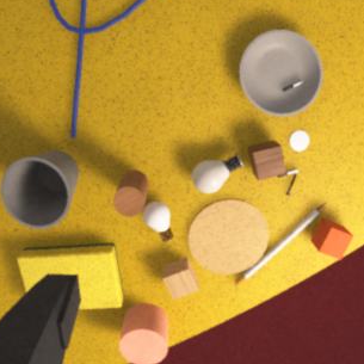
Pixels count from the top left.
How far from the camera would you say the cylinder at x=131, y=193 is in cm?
37 centimeters.
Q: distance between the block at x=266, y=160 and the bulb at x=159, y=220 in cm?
13 centimeters.
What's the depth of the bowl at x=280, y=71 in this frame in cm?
40 centimeters.
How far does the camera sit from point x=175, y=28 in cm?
39 centimeters.
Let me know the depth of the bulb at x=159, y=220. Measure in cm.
41 centimeters.
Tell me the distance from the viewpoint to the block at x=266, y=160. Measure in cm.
39 centimeters.
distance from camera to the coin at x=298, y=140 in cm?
42 centimeters.
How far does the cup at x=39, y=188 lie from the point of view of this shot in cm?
41 centimeters.
